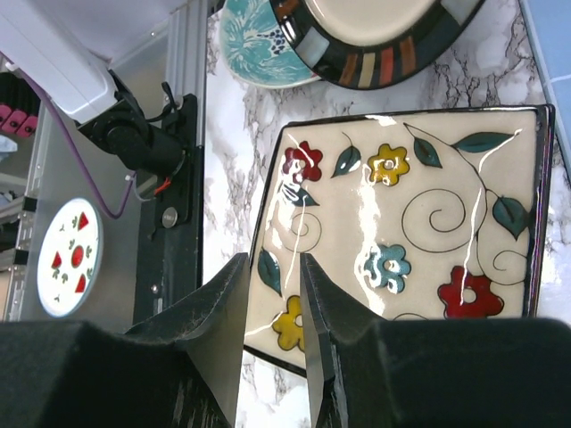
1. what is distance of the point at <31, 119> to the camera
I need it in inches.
About 67.2 in
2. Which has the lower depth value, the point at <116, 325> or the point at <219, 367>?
The point at <219, 367>
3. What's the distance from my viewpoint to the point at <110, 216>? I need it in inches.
About 22.3 in
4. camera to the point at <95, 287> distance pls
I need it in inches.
About 22.4 in
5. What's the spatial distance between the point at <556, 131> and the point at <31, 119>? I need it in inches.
About 82.7 in
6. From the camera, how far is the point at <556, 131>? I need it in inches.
About 10.3 in
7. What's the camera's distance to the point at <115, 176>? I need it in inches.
About 23.6 in
